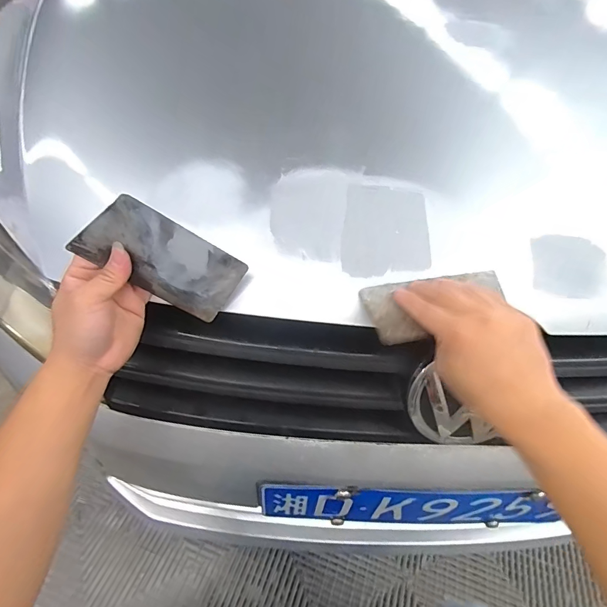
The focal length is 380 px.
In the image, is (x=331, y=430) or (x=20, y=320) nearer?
(x=331, y=430)

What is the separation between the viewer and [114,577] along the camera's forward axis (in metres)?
0.779

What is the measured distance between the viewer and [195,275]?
32.8cm

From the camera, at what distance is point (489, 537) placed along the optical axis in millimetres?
632

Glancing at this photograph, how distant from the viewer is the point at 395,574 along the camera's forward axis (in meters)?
0.808

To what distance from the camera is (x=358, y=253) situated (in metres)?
0.363

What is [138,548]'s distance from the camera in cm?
81.6

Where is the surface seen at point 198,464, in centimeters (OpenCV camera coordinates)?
(-18.5, 28.2, 66.1)

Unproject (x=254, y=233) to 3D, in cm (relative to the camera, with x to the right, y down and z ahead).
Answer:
(-4.7, -6.7, 36.4)

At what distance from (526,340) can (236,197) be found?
0.278 m

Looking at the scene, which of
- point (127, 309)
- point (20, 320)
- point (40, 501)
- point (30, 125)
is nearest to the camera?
point (40, 501)

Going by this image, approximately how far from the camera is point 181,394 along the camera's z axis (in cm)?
43.1

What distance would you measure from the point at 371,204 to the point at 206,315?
194 millimetres

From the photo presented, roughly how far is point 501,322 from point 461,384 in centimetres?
5.3

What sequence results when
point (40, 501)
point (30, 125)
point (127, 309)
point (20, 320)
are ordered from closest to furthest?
point (40, 501) → point (127, 309) → point (30, 125) → point (20, 320)

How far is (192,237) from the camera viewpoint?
1.013 feet

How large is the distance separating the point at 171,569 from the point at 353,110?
1.103 meters

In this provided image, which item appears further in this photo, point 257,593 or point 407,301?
point 257,593

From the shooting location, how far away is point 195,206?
366 millimetres

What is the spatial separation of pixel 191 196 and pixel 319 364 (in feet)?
0.709

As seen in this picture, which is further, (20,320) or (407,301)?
(20,320)

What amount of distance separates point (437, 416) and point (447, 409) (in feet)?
0.042

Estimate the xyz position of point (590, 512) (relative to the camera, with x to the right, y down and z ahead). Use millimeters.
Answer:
(177, 129, 233)
